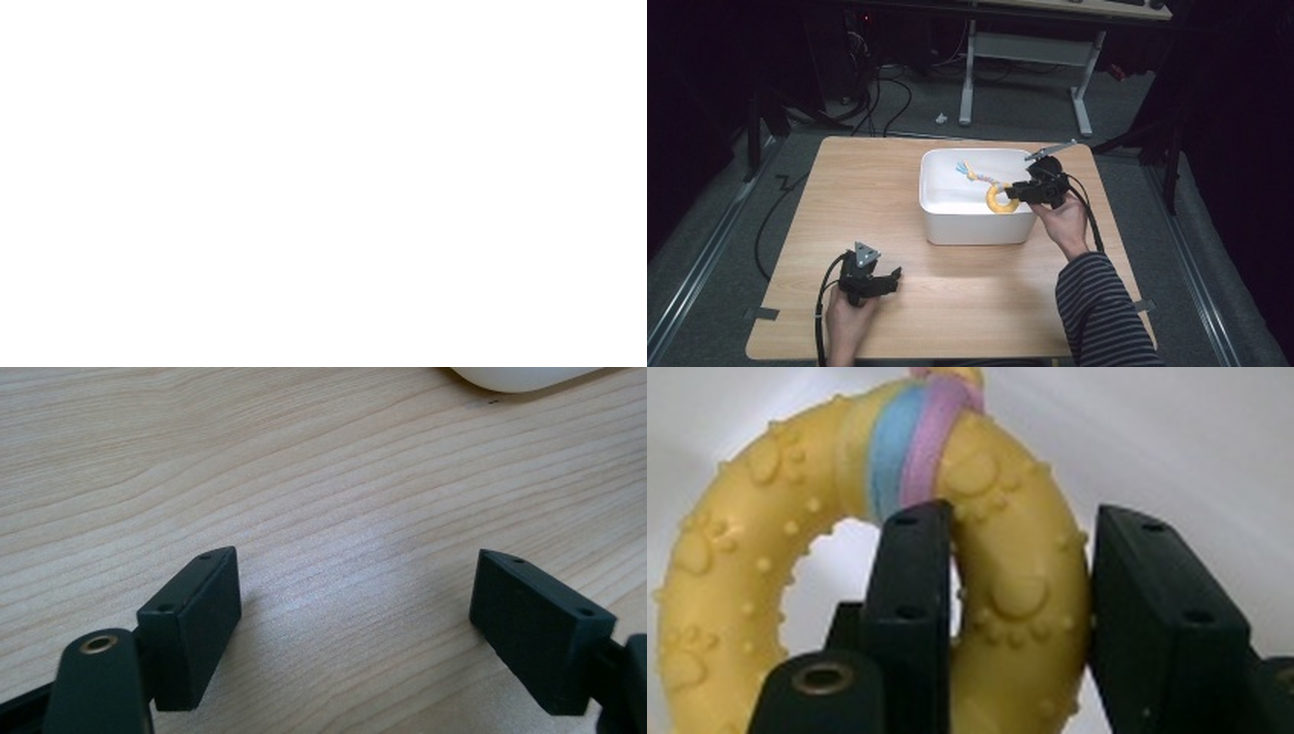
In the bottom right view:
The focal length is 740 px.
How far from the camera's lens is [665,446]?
284mm

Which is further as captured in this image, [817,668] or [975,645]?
[975,645]

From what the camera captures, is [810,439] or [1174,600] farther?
[810,439]

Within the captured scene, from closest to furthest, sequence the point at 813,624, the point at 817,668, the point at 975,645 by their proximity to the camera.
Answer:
the point at 817,668 → the point at 975,645 → the point at 813,624

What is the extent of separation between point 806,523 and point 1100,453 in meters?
0.191

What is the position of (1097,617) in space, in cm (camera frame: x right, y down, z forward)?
(1.7, 0.9, 9.9)

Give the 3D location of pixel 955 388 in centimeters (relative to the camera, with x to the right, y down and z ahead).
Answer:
(-0.2, -2.5, 11.1)

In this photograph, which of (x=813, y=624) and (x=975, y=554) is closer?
(x=975, y=554)

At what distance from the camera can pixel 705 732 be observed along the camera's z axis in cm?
10.0

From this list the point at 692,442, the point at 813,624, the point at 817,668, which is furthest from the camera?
the point at 692,442

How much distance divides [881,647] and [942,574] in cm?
1.3

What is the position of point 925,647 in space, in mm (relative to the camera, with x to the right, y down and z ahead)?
(-5, 10, 74)

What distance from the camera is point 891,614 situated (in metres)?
0.075

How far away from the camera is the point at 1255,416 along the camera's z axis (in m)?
0.238

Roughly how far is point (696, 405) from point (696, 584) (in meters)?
0.206

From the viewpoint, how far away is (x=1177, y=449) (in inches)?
10.74

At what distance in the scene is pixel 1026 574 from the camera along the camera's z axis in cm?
9.7

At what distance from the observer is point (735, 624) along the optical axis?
0.103 m

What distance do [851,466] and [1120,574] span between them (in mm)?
43

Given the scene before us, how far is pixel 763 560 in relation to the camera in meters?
0.107

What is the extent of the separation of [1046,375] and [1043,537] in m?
0.207

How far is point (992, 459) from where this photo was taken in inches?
4.00

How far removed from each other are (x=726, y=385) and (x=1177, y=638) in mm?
261
